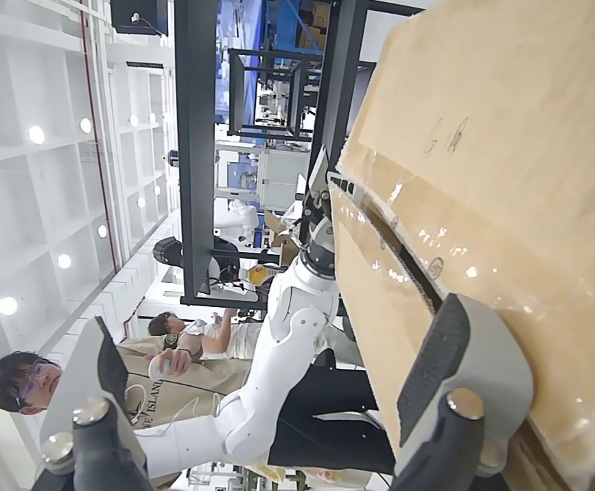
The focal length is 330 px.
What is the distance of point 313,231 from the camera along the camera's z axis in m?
0.419

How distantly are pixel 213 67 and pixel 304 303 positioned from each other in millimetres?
776

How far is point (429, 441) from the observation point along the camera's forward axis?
62 millimetres

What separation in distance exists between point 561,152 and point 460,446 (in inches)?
3.05

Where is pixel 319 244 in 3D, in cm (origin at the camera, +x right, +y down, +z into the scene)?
(2.5, 0.4, 42.3)

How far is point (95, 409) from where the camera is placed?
65 mm

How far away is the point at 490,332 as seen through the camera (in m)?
0.078

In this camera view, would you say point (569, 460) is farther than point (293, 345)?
No

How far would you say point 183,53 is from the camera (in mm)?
687

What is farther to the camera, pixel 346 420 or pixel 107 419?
pixel 346 420

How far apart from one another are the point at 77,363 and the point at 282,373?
46.0 centimetres

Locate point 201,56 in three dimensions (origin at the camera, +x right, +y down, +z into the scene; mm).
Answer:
(-225, -431, 790)

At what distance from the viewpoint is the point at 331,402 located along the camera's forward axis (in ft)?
3.130

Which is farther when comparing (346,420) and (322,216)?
(346,420)

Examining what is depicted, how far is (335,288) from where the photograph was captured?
45.0 centimetres

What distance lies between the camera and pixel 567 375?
0.069m

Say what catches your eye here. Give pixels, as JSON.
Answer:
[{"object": "box", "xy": [541, 126]}]

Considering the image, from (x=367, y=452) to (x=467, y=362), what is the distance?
98.4 centimetres
